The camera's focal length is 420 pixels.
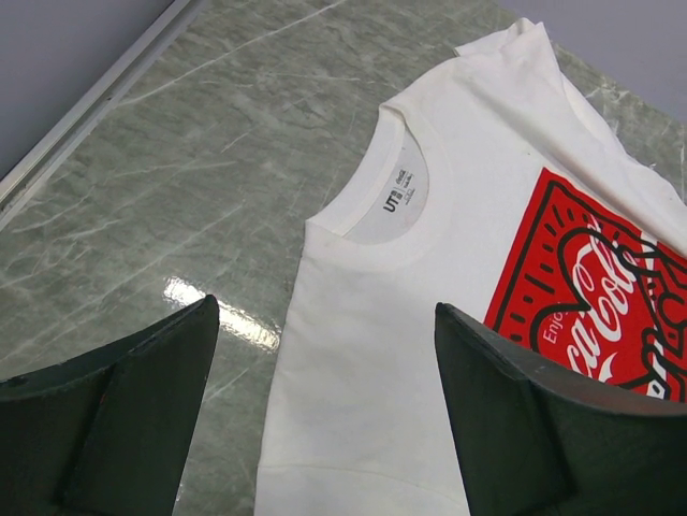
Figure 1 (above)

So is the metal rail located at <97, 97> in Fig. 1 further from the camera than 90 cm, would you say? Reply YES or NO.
NO
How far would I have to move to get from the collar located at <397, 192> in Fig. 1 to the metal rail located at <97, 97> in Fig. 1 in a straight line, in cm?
27.1
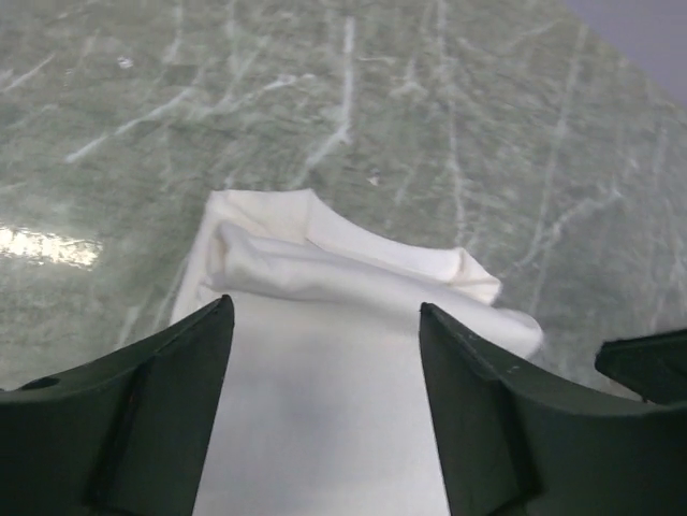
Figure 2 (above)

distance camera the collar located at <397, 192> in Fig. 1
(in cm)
38.7
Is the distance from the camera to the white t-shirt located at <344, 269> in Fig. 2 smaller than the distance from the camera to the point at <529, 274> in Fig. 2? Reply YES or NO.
YES
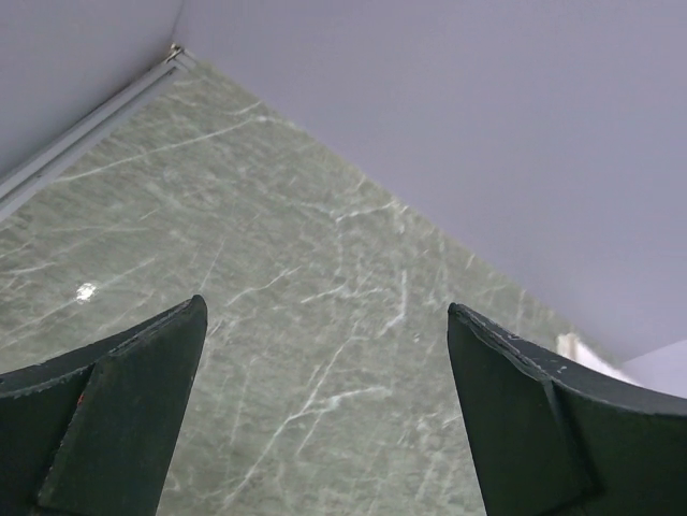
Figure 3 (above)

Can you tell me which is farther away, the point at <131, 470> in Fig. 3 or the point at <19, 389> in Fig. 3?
point at <131, 470> in Fig. 3
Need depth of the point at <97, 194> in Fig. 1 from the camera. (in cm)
31.9
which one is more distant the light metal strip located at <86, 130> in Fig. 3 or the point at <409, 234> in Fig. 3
point at <409, 234> in Fig. 3
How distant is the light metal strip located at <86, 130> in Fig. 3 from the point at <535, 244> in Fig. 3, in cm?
77.0
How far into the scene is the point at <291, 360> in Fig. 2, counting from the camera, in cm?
25.2
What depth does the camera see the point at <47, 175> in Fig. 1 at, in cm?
31.4
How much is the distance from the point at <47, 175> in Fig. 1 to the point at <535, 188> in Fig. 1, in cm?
43.7
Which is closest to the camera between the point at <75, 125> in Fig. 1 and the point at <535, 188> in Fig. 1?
point at <75, 125> in Fig. 1
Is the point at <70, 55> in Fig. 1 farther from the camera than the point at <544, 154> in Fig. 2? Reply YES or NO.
NO
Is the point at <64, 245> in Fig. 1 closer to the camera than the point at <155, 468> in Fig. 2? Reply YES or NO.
NO
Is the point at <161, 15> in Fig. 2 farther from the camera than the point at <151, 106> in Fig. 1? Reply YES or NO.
NO
